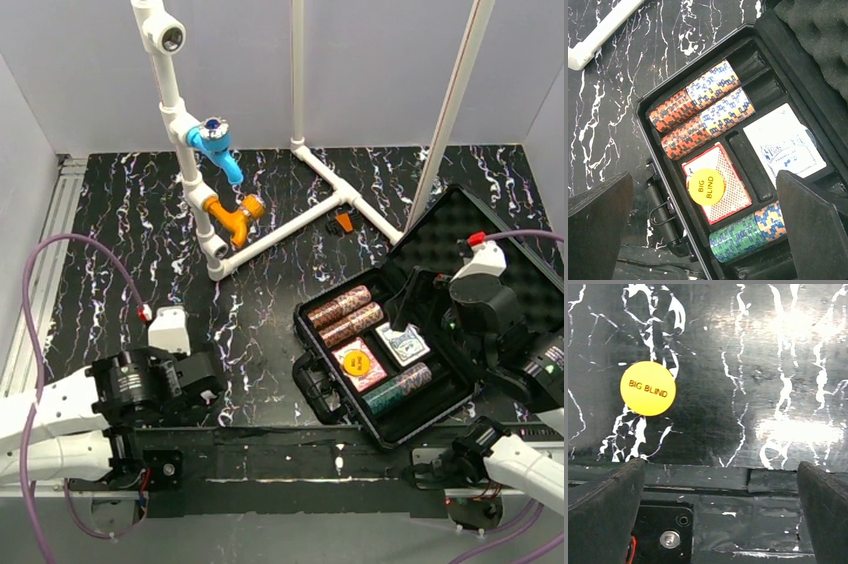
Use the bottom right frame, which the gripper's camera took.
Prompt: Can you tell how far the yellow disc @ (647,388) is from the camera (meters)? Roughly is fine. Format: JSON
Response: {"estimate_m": 0.24}

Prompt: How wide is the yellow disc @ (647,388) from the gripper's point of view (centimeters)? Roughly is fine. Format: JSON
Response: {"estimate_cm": 5}

